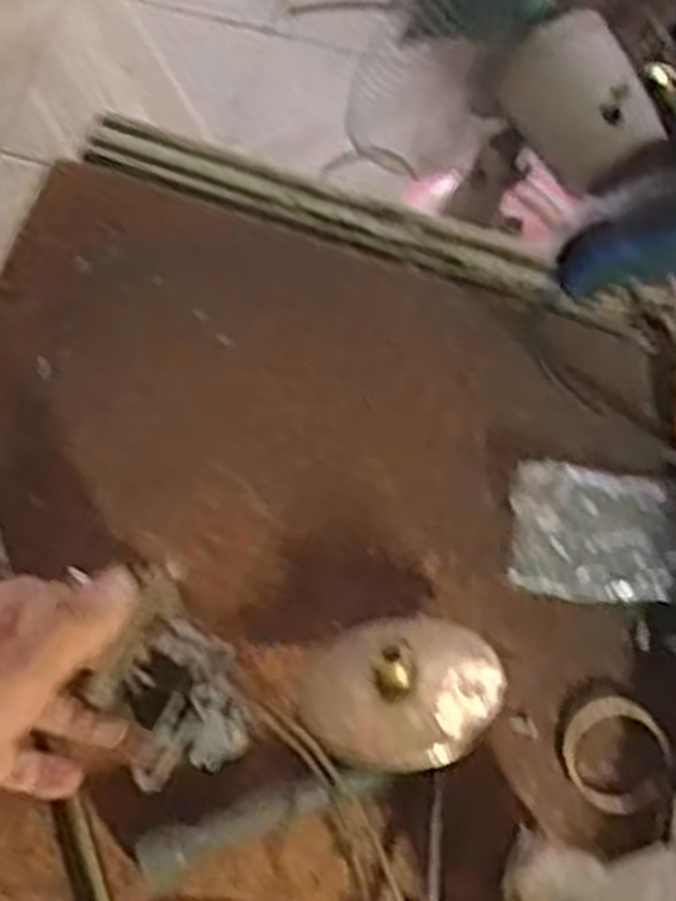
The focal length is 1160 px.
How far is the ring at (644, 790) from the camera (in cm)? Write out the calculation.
Edge pixels: (616, 694), (616, 816)
Real size ≈ 6.1 cm
Size in the image = 816 - 694 = 122 px
Depth = focal length · real size / size in the image = 1160 · 6.1 / 122 = 58.0 cm
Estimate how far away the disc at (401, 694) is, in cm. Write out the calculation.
Edge pixels: (296, 694), (506, 694)
Real size ≈ 9.9 cm
Size in the image = 506 - 296 = 210 px
Depth = focal length · real size / size in the image = 1160 · 9.9 / 210 = 54.7 cm
